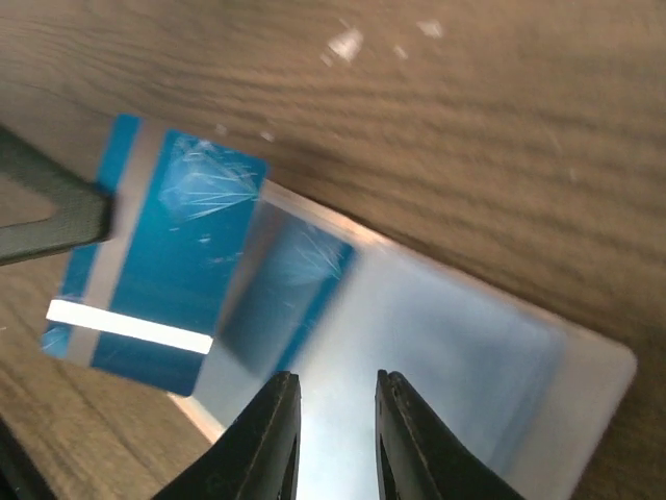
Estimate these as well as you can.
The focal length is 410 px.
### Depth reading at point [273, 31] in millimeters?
226

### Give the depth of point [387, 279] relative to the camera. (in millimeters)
143

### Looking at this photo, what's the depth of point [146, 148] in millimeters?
135

